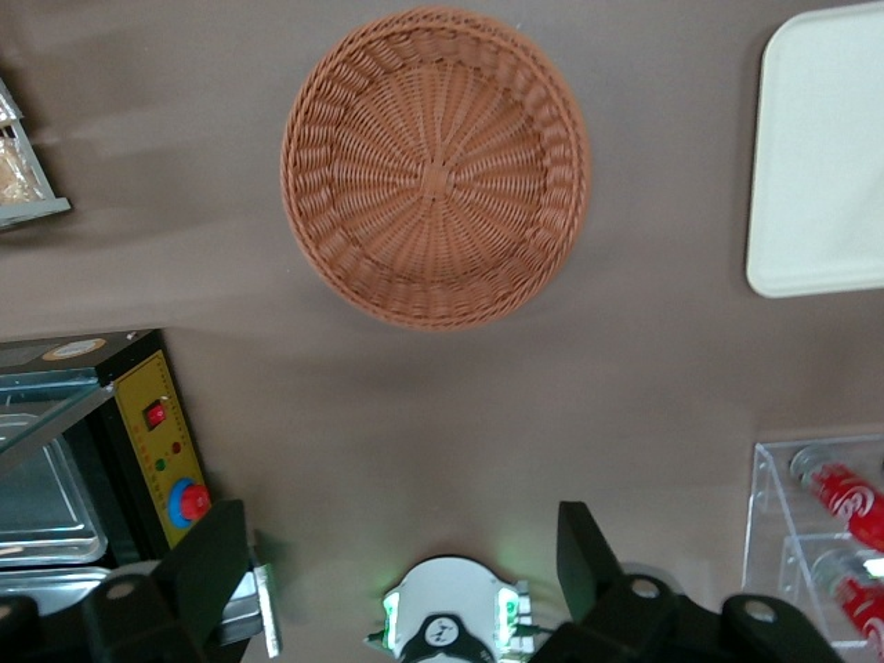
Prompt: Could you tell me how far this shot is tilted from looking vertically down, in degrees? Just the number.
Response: 20

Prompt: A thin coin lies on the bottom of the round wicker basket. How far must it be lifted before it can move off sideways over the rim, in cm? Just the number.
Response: 4.8

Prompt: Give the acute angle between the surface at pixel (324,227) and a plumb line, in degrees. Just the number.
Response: 36

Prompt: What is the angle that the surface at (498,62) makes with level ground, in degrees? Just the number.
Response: 63

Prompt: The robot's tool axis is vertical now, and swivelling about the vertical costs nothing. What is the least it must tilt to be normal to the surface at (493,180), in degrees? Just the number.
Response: 2

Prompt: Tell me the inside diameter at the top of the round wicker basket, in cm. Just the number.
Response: 27.4

